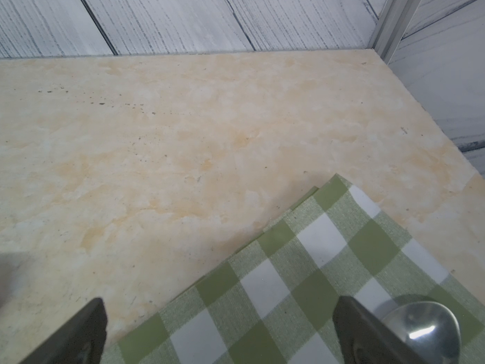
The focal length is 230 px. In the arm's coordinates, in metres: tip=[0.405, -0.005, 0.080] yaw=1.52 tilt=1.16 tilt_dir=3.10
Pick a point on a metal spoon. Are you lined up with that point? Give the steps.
Metal spoon: at (425, 326)
Spot straight below the gripper: (225, 322)
Gap right in the image ≈ 0.107 m
Gap up in the image ≈ -0.002 m
Image right, in the arm's axes = (cos(yaw), sin(yaw)) = (cos(1.52), sin(1.52)) = (0.051, 0.999)
Image up, in the arm's axes = (-sin(yaw), cos(yaw)) = (-0.999, 0.051)
Move = gap right × image right + gap up × image up = 0.107 × (0.051, 0.999) + (-0.002) × (-0.999, 0.051) = (0.007, 0.107) m
New position = tip + move = (0.405, -0.005) + (0.007, 0.107) = (0.412, 0.102) m
Length of the move = √(0.007² + 0.107²) = 0.107 m
Lined up (within 0.02 m)? 0.107 ≥ 0.02, so no
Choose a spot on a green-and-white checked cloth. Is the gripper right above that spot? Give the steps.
Green-and-white checked cloth: at (308, 270)
Spot straight below the gripper: (225, 322)
Gap right in the image ≈ 0.053 m
Gap up in the image ≈ 0.027 m
Image right, in the arm's axes = (cos(yaw), sin(yaw)) = (cos(1.52), sin(1.52)) = (0.051, 0.999)
Image up, in the arm's axes = (-sin(yaw), cos(yaw)) = (-0.999, 0.051)
Move = gap right × image right + gap up × image up = 0.053 × (0.051, 0.999) + 0.027 × (-0.999, 0.051) = (-0.024, 0.054) m
New position = tip + move = (0.405, -0.005) + (-0.024, 0.054) = (0.381, 0.049) m
Length of the move = √((-0.024)² + 0.054²) = 0.059 m
Lined up (within 0.02 m)? 0.059 ≥ 0.02, so no
